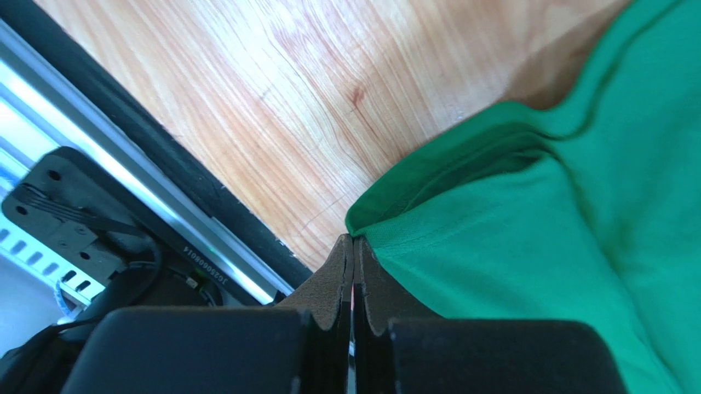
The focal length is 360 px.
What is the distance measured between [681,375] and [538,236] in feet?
0.460

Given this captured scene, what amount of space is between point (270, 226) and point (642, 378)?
247 millimetres

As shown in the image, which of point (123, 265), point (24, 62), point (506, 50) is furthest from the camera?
point (123, 265)

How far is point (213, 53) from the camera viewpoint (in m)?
0.154

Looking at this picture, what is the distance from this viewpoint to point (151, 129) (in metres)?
0.197

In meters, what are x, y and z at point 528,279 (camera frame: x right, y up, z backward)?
(0.095, -0.043, -0.193)

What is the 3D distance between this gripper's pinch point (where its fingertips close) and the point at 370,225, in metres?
0.038

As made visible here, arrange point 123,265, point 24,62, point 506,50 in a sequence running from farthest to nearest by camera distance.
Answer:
point 123,265 → point 24,62 → point 506,50

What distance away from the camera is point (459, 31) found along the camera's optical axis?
141 millimetres

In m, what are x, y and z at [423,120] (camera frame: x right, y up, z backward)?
(0.031, 0.036, -0.162)

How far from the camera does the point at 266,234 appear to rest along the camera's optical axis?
0.226 m

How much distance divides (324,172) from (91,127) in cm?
12.6

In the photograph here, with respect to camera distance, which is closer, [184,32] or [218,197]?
[184,32]

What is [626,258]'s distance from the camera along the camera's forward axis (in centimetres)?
18.1

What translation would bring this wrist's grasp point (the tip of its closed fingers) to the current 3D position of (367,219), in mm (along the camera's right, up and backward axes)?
(7, 9, -39)

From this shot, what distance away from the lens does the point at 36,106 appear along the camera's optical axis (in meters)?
0.176

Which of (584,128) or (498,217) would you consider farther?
(498,217)

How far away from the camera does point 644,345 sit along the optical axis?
20.2 cm

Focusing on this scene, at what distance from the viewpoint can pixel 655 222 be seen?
0.557ft

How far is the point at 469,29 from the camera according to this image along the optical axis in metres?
0.140

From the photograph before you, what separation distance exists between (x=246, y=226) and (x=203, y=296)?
1.92 inches

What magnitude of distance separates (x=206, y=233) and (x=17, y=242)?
0.123 meters

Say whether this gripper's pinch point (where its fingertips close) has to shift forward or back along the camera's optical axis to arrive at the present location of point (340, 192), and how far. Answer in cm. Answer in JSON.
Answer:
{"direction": "forward", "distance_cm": 3.8}

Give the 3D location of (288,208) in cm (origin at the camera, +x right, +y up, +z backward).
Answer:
(-3.7, -0.5, -19.6)

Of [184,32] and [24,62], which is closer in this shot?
[184,32]

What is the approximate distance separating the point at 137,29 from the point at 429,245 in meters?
0.169

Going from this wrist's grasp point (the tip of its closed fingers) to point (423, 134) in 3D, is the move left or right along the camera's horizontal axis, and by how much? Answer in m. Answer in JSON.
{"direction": "right", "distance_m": 0.032}
